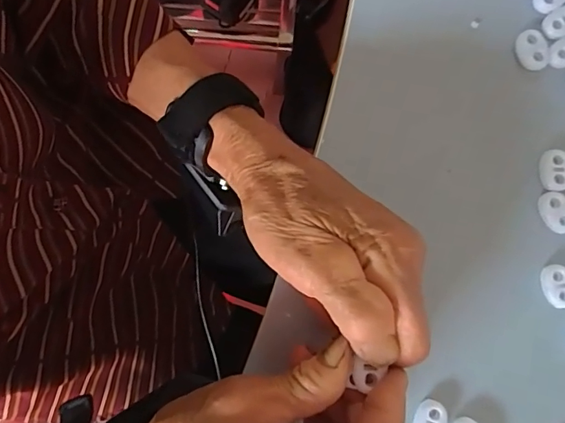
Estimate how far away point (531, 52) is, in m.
0.249
